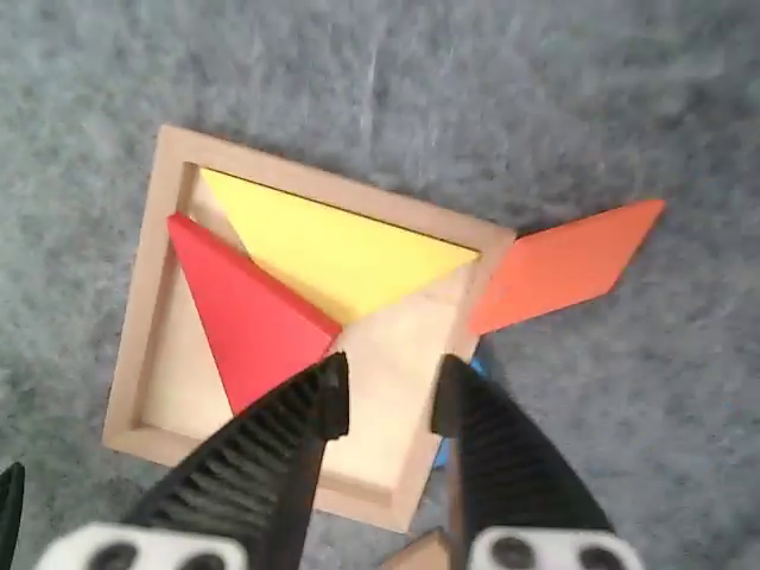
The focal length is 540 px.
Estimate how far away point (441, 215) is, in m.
0.176
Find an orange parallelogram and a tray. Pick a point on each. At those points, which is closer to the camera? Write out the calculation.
Orange parallelogram: at (564, 267), depth ≈ 17.2 cm
Tray: at (140, 322), depth ≈ 19.6 cm
Comparison: 17.2 < 19.6
Answer: orange parallelogram
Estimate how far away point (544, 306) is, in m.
0.170
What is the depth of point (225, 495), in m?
0.083
